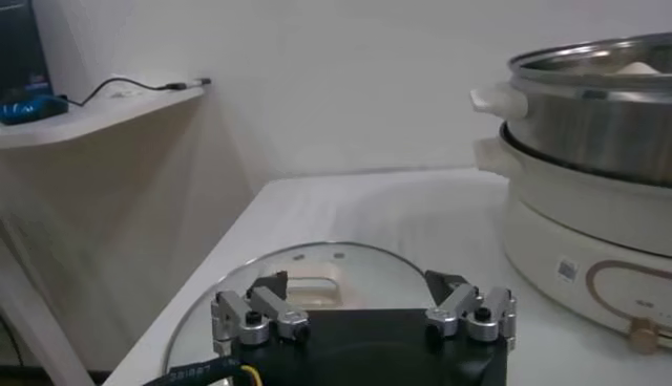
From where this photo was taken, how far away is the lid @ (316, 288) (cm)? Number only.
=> 33.8
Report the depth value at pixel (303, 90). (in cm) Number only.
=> 66.9
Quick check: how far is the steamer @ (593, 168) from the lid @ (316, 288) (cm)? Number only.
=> 25.4
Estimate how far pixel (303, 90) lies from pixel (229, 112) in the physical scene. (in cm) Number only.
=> 16.4
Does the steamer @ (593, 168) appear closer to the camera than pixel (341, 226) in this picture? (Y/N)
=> Y
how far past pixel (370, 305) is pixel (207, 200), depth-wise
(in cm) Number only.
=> 42.5
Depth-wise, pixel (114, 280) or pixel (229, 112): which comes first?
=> pixel (229, 112)
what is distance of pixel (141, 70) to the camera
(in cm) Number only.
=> 69.6
